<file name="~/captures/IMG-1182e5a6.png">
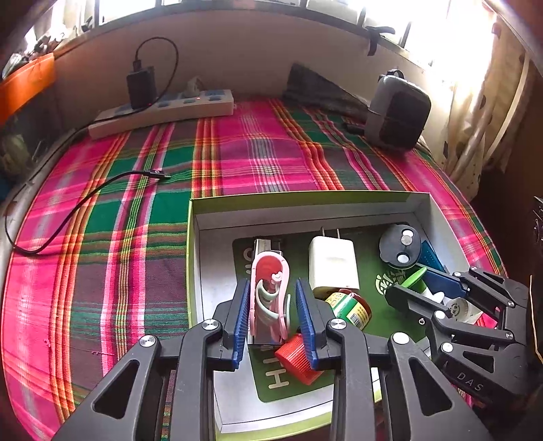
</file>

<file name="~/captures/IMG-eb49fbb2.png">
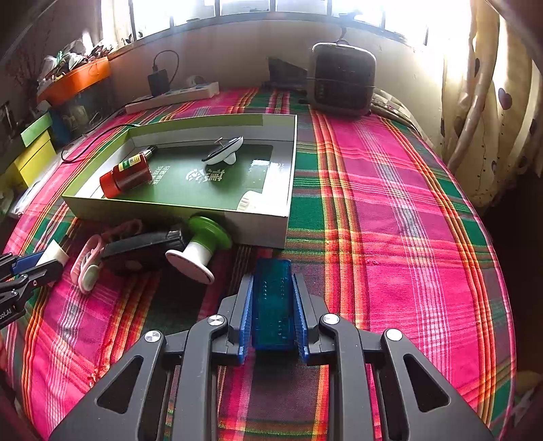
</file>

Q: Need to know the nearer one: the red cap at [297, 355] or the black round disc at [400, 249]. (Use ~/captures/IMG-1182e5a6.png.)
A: The red cap
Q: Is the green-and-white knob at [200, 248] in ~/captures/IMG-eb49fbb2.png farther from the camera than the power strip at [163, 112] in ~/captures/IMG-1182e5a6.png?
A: No
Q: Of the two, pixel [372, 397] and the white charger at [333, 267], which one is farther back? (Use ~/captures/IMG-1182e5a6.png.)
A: The white charger at [333, 267]
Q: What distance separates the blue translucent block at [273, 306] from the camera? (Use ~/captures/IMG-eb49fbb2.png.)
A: 10.8 centimeters
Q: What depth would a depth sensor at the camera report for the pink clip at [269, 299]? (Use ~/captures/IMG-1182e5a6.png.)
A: 11.1 centimeters
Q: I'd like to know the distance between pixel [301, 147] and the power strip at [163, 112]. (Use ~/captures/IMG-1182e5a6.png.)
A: 21.8 centimeters
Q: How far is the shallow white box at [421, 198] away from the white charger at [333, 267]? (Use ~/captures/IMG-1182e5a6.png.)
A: 14.9 centimeters
